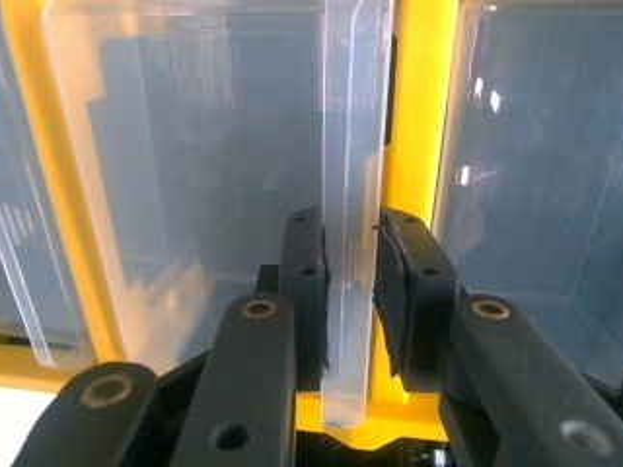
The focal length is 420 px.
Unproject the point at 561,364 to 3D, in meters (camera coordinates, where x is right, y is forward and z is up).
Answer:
(0.036, 0.060, -0.019)

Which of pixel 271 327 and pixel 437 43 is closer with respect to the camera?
pixel 271 327

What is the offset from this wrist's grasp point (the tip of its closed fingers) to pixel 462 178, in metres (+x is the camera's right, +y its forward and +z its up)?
(0.054, 0.066, 0.032)

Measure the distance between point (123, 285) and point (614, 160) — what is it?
189 mm

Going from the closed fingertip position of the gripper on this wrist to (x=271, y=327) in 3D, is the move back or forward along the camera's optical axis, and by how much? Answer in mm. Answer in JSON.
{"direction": "back", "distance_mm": 42}

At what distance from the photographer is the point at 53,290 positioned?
0.131m

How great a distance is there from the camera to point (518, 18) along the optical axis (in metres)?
0.153

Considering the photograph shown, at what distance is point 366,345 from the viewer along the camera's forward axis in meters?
0.106

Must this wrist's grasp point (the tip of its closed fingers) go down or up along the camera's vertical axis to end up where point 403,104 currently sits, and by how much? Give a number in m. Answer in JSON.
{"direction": "up", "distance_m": 0.038}

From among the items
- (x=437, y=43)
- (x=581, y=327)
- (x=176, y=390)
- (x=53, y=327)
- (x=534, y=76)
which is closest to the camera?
(x=176, y=390)

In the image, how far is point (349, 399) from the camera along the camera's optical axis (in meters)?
0.127

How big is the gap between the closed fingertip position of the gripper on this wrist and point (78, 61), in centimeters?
9.2

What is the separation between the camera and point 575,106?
16.0 cm

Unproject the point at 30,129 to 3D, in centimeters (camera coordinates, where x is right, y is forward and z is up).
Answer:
(-7.6, 11.4, 2.8)

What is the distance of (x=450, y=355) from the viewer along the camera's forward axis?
0.250 feet

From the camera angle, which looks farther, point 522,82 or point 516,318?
point 522,82

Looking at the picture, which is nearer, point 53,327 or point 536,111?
point 53,327

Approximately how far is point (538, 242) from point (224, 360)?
6.48 inches

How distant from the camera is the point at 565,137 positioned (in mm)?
165

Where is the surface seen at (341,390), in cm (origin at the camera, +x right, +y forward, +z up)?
(0.9, 12.6, -4.7)

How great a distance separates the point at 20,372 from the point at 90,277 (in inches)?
2.04

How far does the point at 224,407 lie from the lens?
2.10 inches

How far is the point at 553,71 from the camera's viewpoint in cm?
15.7

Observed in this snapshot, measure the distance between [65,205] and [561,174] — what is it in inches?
7.07

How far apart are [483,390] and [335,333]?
4.5cm

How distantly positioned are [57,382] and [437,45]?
0.155m

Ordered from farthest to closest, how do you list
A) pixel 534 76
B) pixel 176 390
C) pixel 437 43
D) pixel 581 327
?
pixel 581 327 → pixel 534 76 → pixel 437 43 → pixel 176 390
